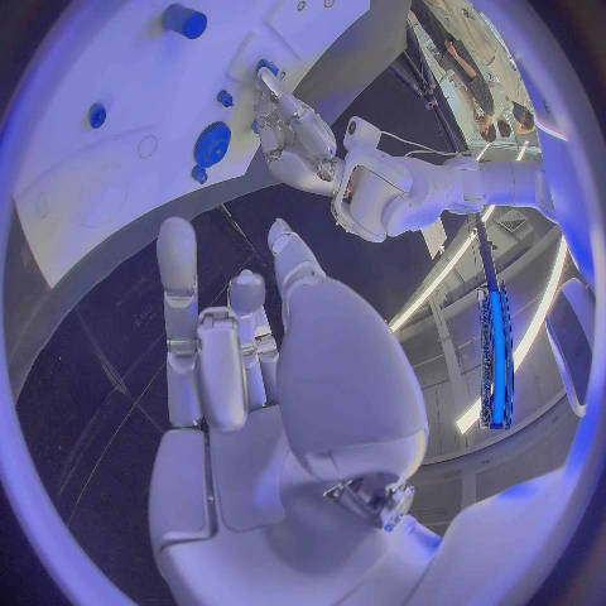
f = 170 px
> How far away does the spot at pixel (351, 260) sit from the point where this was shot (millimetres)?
approximately 1053 millimetres
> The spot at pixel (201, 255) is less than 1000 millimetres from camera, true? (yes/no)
yes
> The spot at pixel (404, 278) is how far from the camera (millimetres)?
approximately 1073 millimetres
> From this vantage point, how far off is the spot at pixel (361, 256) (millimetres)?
approximately 1044 millimetres
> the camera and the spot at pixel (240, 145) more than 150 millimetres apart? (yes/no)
yes
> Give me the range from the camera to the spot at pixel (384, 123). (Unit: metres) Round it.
approximately 0.54 metres
